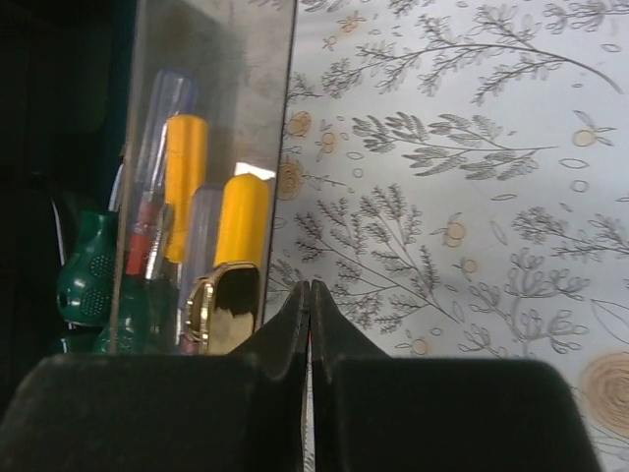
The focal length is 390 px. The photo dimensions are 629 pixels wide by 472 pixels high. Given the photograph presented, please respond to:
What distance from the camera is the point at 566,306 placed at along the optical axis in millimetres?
186

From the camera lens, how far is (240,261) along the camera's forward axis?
152mm

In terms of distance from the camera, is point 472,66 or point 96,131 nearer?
point 472,66

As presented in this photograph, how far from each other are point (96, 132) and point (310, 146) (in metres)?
0.132

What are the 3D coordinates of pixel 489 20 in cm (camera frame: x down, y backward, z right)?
(-11.7, -20.3, 9.3)

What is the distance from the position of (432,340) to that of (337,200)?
10.3 centimetres

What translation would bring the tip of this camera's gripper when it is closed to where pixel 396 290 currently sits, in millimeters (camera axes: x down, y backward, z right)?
(11, -80, 50)

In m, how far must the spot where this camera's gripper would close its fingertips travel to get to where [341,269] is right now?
0.101

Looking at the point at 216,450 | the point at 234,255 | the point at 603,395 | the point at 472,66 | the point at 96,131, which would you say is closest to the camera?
the point at 216,450

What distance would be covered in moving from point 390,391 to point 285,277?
24.0 cm

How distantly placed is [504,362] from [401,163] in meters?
0.205

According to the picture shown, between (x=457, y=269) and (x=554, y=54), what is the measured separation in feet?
0.385

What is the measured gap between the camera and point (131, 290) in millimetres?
181

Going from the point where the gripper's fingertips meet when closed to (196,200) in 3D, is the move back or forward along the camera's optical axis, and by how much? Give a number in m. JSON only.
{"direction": "forward", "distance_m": 0.026}

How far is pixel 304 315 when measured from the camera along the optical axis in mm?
106

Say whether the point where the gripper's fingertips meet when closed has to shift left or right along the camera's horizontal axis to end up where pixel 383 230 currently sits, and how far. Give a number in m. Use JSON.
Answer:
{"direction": "right", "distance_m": 0.043}

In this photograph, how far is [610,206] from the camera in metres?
0.177

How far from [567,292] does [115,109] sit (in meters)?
0.265

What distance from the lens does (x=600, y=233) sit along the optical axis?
17.9 cm

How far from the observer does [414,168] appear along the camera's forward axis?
224mm

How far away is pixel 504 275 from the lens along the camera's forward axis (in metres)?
0.200

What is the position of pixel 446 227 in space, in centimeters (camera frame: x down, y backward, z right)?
(-0.7, -21.5, 7.3)

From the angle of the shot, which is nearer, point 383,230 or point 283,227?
point 383,230

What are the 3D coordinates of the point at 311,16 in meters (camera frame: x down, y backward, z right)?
(-0.151, -0.259, -0.003)

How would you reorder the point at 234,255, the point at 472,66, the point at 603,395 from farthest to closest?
the point at 472,66 > the point at 603,395 > the point at 234,255

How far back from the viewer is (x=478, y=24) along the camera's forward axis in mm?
206

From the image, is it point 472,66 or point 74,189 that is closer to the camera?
point 472,66
